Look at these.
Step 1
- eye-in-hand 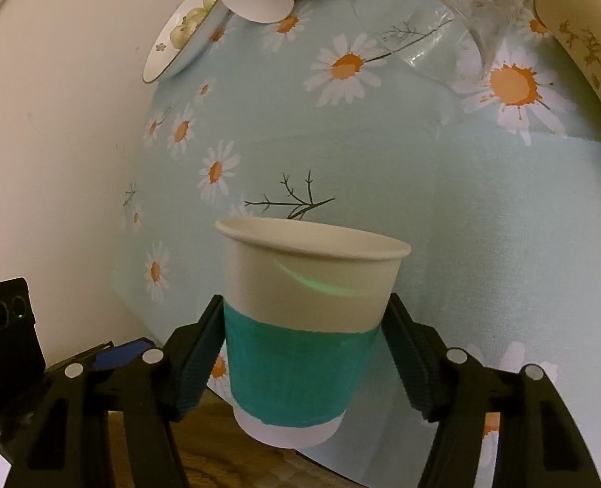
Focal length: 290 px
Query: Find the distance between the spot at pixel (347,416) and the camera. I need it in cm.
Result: 13.5 centimetres.
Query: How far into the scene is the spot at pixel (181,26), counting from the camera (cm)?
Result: 28.6 centimetres.
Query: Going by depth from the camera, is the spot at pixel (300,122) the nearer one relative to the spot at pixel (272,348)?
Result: No.
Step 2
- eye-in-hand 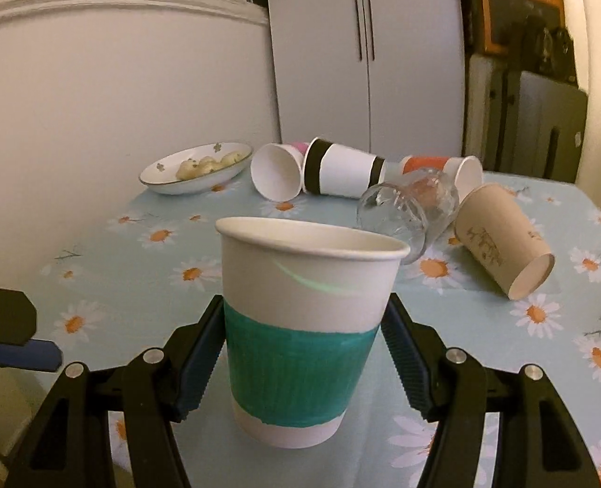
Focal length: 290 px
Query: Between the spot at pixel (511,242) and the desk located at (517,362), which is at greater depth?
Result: The spot at pixel (511,242).
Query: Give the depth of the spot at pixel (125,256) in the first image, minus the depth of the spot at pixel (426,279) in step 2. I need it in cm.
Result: 12.5 centimetres.
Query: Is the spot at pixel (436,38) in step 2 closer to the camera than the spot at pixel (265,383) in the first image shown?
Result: No.
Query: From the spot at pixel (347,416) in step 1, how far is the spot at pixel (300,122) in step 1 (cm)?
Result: 18.1 centimetres.
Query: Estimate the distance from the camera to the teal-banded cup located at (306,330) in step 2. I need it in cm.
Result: 8.3 centimetres.
